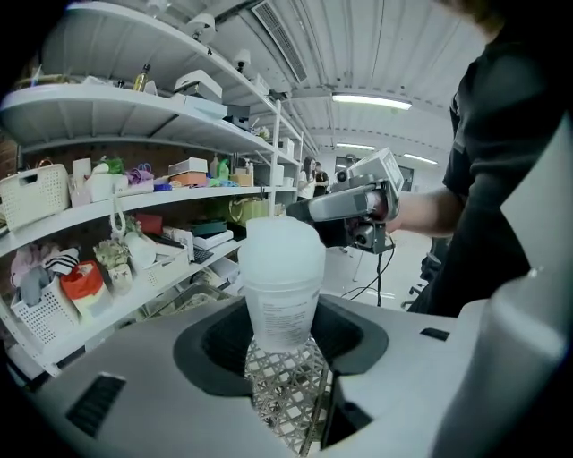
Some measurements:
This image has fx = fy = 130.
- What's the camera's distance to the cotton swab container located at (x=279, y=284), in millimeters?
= 71
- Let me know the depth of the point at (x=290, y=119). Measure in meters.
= 2.364
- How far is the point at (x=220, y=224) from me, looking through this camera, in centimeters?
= 91.3
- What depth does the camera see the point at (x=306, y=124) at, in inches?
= 129.2
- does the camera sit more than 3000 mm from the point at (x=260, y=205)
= no
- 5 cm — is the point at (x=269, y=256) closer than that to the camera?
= no
